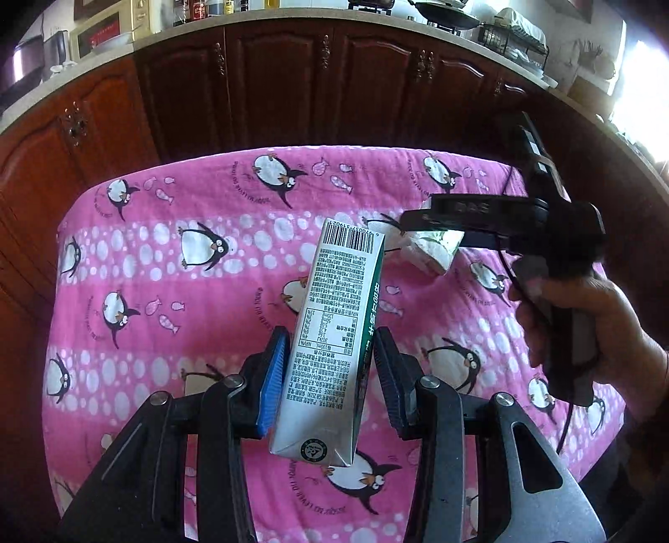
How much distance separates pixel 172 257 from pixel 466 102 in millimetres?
1344

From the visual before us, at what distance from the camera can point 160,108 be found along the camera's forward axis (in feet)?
2.428

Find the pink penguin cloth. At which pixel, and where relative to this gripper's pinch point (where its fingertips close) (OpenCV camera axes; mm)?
(175, 267), offset (-150, -41, 87)

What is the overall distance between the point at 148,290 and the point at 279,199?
160 mm

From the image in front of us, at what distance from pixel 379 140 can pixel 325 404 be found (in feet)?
4.065

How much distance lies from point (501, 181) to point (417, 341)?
0.893 feet

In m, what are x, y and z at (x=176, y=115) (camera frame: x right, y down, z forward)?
(-0.657, -0.673, 0.796)

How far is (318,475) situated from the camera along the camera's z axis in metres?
0.136

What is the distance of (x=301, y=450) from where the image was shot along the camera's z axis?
0.080m

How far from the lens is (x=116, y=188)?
0.215 m

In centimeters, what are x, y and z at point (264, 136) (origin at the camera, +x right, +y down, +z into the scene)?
(-29.6, -60.6, 99.7)

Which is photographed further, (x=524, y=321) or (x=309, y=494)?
(x=524, y=321)

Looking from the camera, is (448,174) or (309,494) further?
(448,174)

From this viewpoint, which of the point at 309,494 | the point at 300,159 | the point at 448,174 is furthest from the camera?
the point at 448,174

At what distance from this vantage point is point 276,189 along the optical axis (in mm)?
250

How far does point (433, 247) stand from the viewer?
22.6 centimetres

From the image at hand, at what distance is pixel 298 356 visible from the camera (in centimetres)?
10.0

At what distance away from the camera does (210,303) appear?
204 mm

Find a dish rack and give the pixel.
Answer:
[514, 37]
